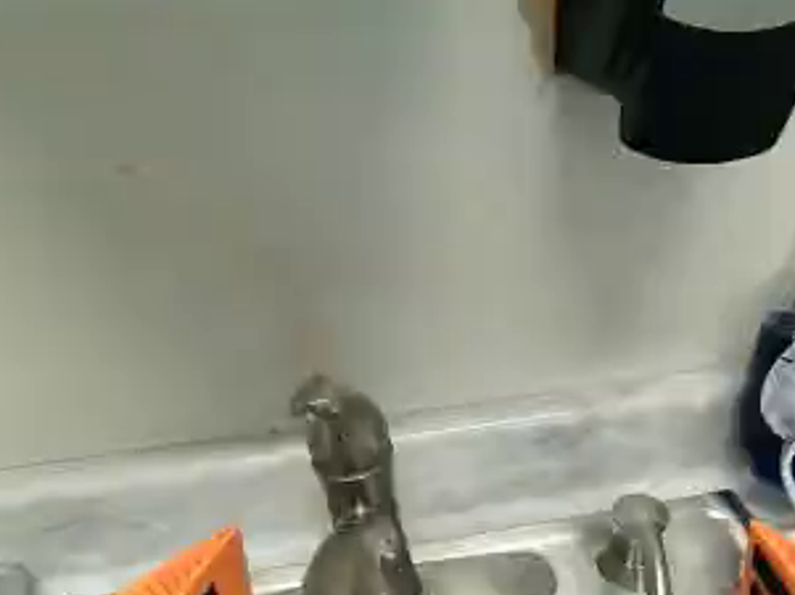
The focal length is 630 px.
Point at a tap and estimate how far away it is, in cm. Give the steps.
Pixel: (632, 561)
Edges: (635, 495), (635, 588)
Span in the image = 588 - 495 = 93 px
Actual span ≈ 7.4 cm
Distance from the camera = focal length × actual span / span in the image = 630 × 7.4 / 93 = 50.1 cm
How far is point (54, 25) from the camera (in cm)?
30.3
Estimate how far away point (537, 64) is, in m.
0.362
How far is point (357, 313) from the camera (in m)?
0.437
